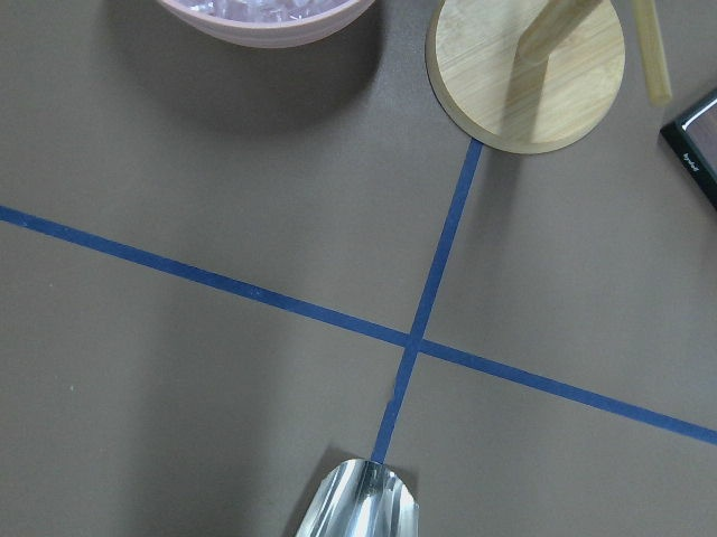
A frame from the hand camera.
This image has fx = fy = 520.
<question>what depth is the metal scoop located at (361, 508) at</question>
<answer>About 0.352 m.</answer>
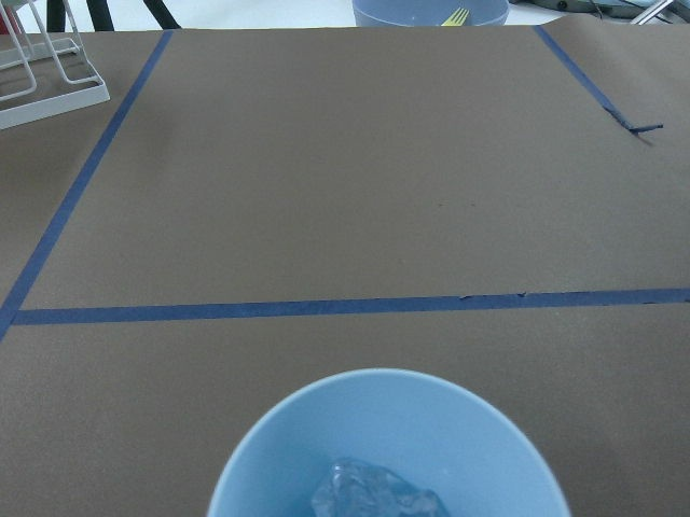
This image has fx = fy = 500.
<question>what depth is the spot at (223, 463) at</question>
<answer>About 0.201 m.</answer>
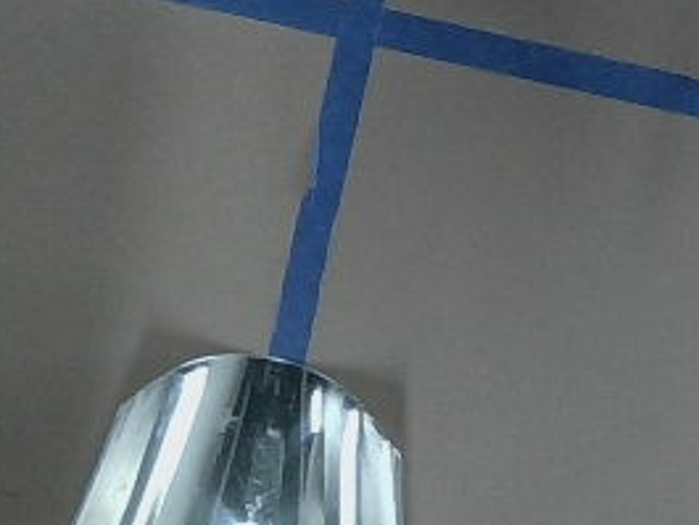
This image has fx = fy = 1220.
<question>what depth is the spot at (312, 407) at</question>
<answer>About 0.310 m.</answer>
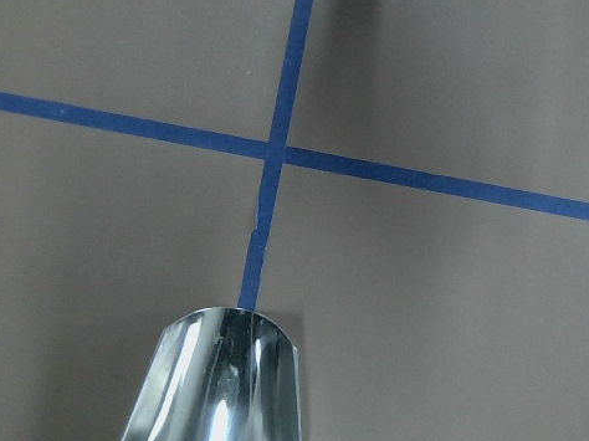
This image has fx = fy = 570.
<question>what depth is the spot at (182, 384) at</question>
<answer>About 0.299 m.</answer>
